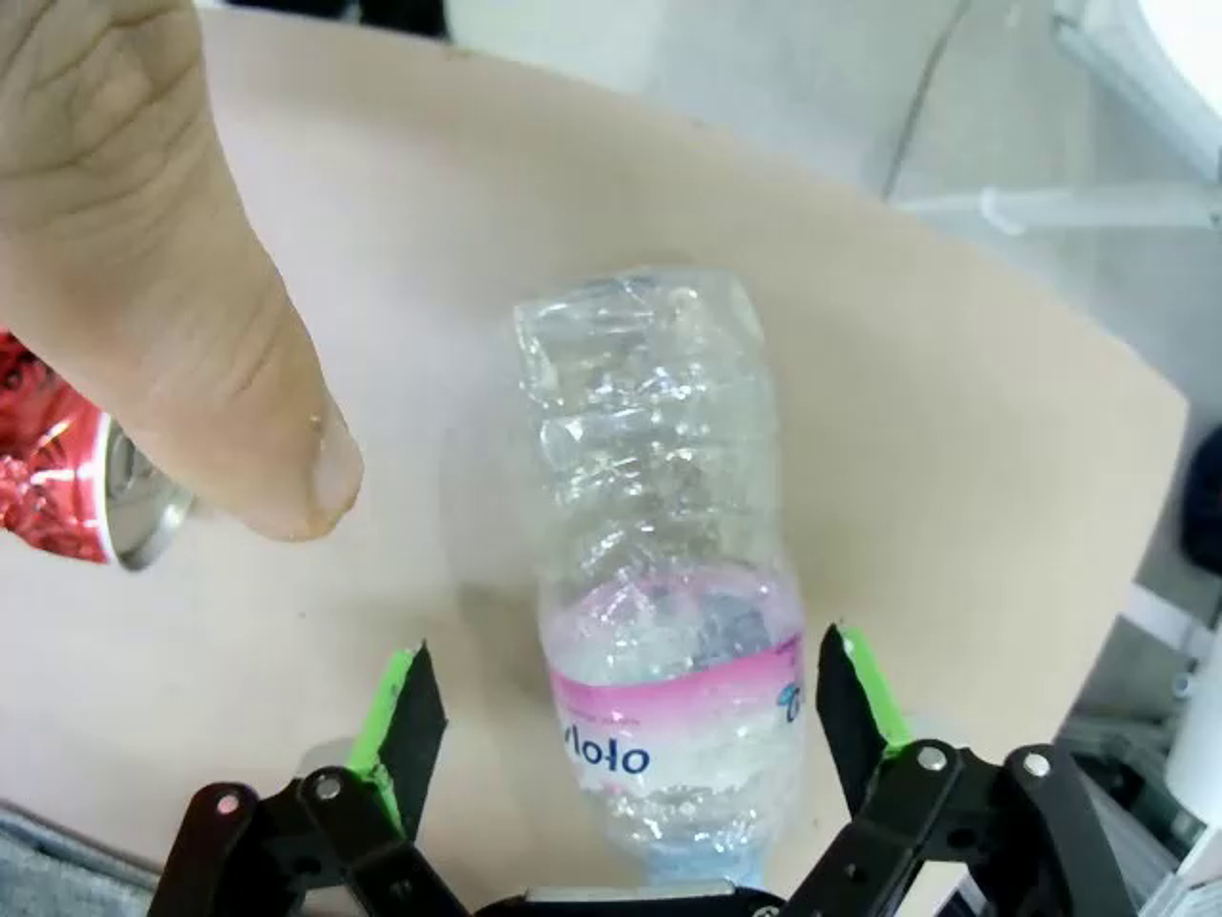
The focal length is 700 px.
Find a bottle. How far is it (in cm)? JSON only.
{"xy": [659, 574], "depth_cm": 13.1}
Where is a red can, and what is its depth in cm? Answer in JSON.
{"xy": [58, 478], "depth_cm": 10.6}
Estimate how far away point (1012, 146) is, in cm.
98.7
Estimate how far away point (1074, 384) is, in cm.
18.4
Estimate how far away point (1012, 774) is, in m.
0.082
